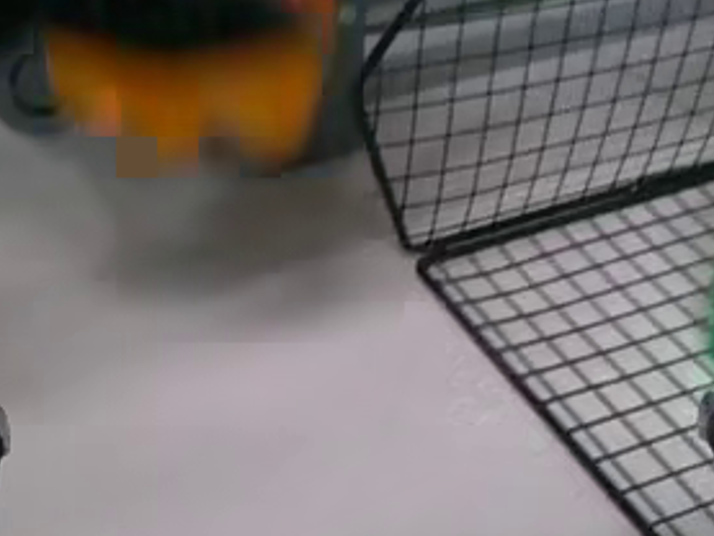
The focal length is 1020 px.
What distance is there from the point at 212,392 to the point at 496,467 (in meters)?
0.083

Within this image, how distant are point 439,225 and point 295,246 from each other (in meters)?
0.051

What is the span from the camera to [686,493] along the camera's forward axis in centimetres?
27.0

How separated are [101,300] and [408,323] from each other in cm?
9.9

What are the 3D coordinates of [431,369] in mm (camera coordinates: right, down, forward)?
(22, 30, 304)

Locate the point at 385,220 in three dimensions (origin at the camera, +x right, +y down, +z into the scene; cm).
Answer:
(0.9, -1.6, 36.4)

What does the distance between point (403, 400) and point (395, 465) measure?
25 mm

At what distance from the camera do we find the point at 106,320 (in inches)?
12.47

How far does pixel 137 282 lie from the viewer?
0.333 metres

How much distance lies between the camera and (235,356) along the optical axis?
12.00 inches

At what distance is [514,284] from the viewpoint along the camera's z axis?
33.8 cm

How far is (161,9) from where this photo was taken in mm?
179

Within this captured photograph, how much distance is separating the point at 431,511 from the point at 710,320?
12.2cm

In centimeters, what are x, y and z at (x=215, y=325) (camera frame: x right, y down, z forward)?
(-4.4, 1.8, 31.7)

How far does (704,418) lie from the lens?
4.13 inches

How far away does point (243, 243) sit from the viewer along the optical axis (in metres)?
0.352

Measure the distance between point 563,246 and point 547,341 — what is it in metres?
0.051

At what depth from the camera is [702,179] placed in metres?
0.388
